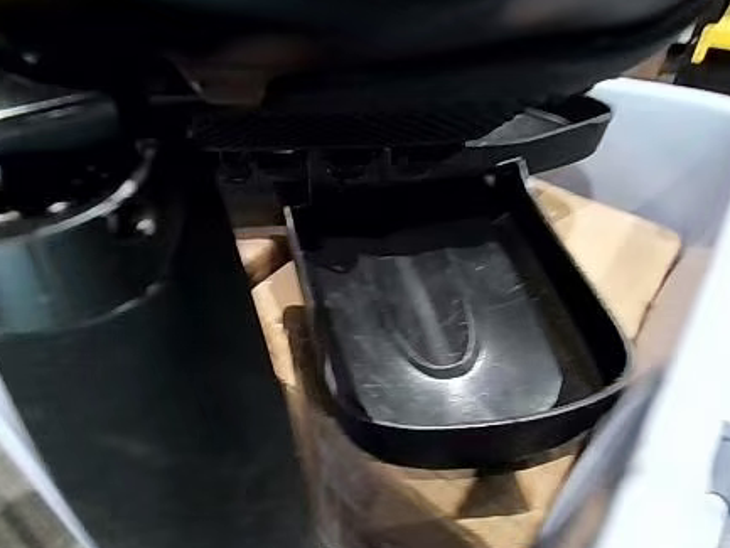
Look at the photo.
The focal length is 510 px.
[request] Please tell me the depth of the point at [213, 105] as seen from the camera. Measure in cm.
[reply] Its depth is about 6.4 cm.
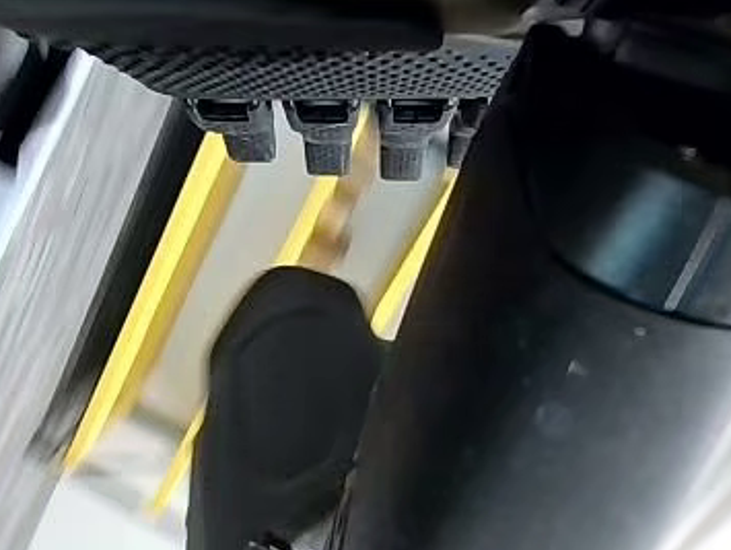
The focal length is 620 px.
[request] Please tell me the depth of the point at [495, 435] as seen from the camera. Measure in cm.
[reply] Its depth is about 9.3 cm.
